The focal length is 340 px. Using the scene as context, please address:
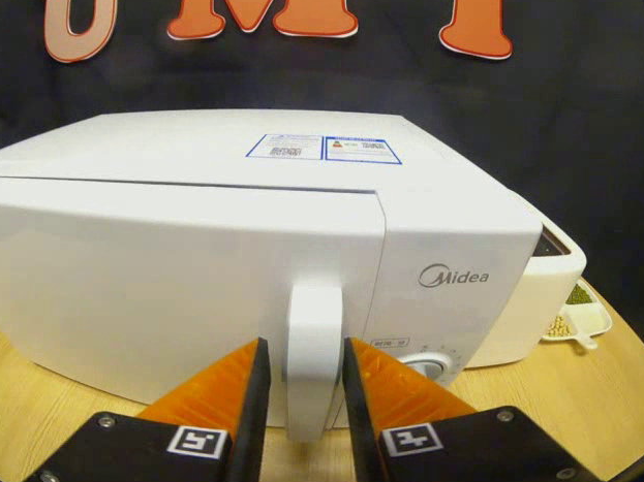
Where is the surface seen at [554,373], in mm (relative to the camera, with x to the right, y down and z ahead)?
(269, 185, 294)

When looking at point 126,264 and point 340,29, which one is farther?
point 340,29

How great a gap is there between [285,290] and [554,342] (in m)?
0.394

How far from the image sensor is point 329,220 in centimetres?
11.8

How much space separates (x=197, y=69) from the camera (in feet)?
1.679

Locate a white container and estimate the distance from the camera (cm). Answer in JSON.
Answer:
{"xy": [540, 300], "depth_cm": 25.2}

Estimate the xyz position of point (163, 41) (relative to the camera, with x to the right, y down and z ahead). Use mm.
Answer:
(-294, -420, 475)

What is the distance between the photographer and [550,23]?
15.90 inches

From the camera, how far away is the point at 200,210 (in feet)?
0.392

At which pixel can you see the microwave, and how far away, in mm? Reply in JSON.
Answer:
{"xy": [250, 254], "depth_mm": 124}

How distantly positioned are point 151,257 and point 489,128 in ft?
2.068

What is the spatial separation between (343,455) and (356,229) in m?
0.241

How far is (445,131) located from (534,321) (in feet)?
1.429

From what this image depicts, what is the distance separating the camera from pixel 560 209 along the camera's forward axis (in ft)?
2.094

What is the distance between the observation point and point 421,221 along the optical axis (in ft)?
0.382

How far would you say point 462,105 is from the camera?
1.749 ft

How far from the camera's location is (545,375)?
29.4 cm

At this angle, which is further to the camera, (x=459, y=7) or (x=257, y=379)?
(x=459, y=7)

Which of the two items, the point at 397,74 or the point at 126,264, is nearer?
the point at 126,264
